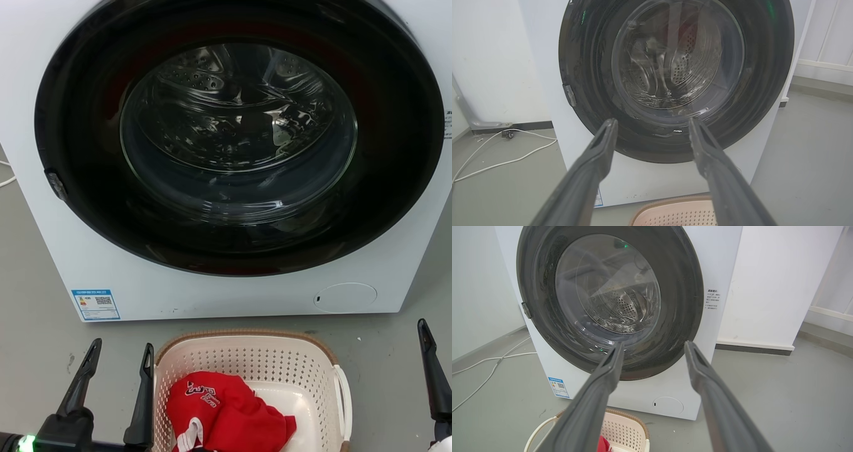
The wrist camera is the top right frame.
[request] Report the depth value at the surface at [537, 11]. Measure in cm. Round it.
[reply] 34
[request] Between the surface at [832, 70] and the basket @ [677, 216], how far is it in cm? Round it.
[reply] 181
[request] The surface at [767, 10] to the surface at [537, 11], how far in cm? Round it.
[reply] 45
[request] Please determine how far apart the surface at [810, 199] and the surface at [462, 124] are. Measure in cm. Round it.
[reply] 167
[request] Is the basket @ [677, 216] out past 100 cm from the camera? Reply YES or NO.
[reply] NO.
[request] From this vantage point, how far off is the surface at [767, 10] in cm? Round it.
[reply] 36
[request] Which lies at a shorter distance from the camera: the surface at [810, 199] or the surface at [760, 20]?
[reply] surface at [760, 20]
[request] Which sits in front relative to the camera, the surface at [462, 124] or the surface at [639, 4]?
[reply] surface at [639, 4]
